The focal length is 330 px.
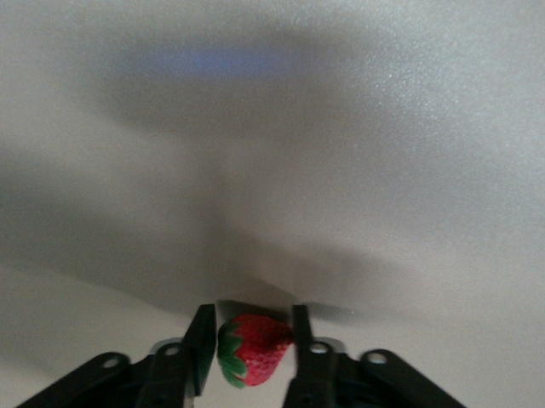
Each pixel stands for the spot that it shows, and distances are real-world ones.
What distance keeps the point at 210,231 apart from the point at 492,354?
5.75 inches

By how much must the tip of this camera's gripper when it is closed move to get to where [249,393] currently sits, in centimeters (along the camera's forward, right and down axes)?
(1.9, -0.3, 4.5)

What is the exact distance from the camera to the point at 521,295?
0.466 feet

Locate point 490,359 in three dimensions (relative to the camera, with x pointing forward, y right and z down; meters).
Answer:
(0.158, 0.104, 0.074)

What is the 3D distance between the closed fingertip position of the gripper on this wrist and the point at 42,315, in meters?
0.114

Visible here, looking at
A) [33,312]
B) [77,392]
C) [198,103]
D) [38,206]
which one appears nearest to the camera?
[77,392]

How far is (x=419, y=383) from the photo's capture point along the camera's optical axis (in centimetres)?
9.7

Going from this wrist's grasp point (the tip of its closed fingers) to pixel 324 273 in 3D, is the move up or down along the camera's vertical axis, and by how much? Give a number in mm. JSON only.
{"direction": "up", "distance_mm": 29}

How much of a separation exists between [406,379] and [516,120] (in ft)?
0.312

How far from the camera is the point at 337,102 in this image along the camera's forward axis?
0.384 feet

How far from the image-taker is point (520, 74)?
10.8 centimetres

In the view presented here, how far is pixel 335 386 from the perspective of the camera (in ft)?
0.337

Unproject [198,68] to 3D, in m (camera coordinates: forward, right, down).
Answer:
(0.117, -0.027, -0.049)

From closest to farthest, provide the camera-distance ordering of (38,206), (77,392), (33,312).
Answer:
(77,392), (38,206), (33,312)

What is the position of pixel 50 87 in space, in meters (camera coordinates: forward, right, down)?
(0.124, -0.085, -0.045)

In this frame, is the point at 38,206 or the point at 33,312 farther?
the point at 33,312

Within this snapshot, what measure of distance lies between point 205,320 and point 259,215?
0.053m

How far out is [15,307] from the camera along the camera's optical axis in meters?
0.173

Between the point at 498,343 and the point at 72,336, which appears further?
the point at 72,336

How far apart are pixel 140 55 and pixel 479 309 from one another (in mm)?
175

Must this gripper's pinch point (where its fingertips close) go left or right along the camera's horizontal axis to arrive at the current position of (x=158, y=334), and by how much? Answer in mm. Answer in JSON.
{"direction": "left", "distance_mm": 50}

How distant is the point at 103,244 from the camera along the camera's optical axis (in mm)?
152

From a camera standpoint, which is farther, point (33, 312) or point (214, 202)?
point (33, 312)

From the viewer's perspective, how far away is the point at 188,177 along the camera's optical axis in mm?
134

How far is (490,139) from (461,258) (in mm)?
50

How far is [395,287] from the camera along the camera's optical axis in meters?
0.146

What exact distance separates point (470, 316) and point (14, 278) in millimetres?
222
